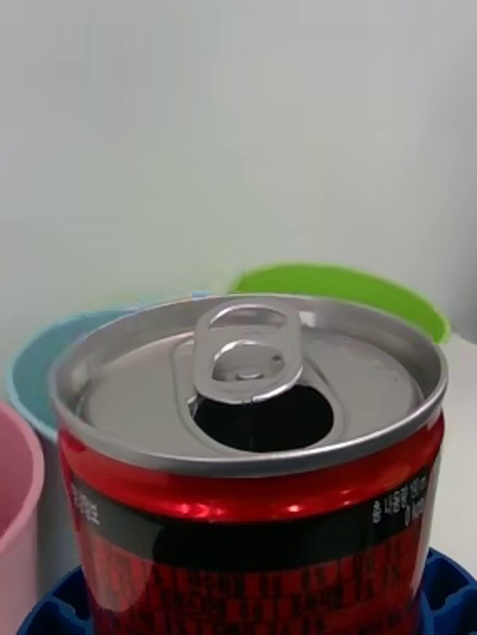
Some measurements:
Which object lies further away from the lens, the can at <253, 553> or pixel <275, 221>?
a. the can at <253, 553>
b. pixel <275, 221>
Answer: b
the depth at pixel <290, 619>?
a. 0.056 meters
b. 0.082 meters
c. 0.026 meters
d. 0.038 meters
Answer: b
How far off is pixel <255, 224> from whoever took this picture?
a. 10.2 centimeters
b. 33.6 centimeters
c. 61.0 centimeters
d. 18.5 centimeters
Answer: c
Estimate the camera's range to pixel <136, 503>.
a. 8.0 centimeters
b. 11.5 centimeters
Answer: a
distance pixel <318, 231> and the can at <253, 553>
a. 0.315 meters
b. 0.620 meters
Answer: b
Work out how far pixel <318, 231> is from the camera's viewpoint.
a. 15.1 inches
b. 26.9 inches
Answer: b
